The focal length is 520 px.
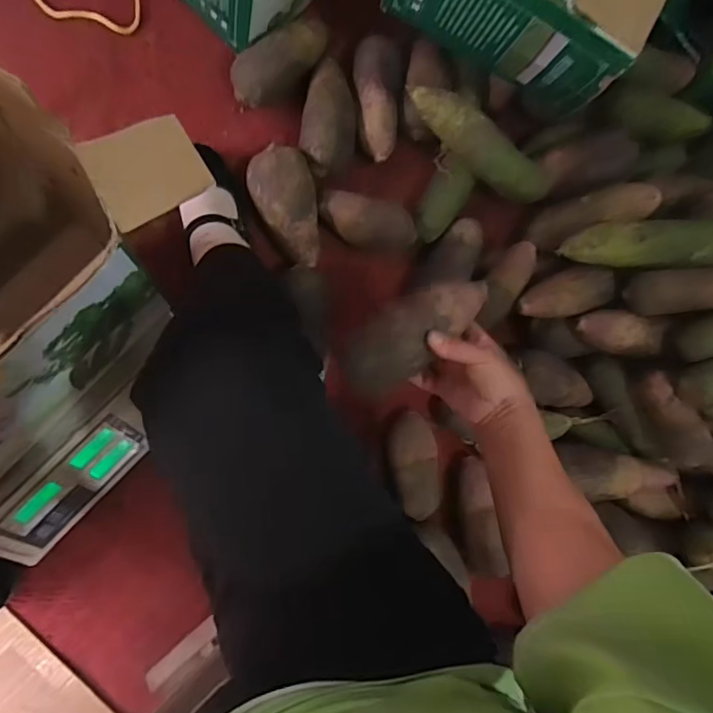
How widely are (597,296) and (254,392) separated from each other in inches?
20.82

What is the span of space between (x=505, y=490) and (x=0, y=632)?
0.64 metres

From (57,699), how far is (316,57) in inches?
35.12

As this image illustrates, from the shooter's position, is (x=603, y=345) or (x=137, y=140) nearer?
(x=137, y=140)

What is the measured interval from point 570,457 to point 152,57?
811 mm

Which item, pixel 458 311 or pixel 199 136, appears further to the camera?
pixel 199 136

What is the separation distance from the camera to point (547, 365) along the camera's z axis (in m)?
0.73

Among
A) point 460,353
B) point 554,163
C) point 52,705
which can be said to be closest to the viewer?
point 460,353

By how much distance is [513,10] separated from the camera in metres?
0.57

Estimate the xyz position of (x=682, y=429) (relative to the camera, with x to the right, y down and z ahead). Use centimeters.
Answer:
(42.3, 9.6, 70.8)

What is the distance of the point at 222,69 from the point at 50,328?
51.7cm

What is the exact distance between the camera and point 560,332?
2.456 feet

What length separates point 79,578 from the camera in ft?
2.10

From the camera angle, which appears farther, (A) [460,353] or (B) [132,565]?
(B) [132,565]

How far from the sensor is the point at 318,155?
0.68 meters

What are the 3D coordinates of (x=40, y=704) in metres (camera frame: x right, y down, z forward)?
(-0.393, 0.433, 0.625)

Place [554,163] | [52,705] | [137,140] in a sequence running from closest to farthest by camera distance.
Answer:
1. [137,140]
2. [52,705]
3. [554,163]

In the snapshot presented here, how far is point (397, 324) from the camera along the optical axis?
1.693 ft

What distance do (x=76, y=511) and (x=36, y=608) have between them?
13.6 centimetres

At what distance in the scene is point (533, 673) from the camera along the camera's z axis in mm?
335

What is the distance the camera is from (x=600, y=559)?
1.242ft

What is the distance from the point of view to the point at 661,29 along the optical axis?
2.438 feet

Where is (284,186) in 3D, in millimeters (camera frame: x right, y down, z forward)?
(-93, -218, 664)
